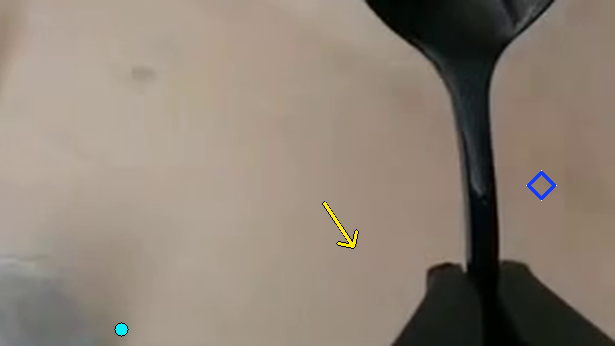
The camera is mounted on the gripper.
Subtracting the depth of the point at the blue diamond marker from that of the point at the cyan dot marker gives 32 mm.
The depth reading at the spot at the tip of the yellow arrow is 153 mm.
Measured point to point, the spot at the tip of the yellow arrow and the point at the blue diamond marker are 42 mm apart.
